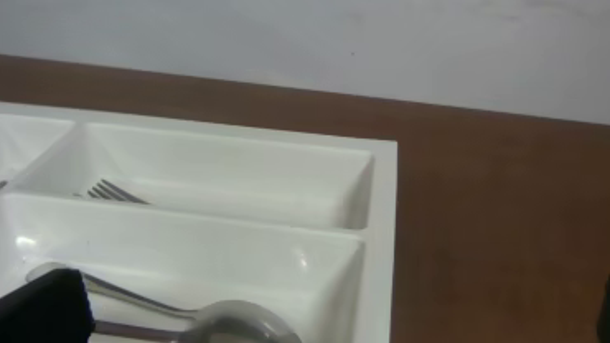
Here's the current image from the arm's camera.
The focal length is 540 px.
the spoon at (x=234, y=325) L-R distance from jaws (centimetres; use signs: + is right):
-6
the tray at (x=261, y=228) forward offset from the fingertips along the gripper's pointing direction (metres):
0.20
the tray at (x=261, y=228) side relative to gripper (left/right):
left
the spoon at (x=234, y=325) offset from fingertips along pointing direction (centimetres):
16
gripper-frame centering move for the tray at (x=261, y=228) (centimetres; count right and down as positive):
-5, 14
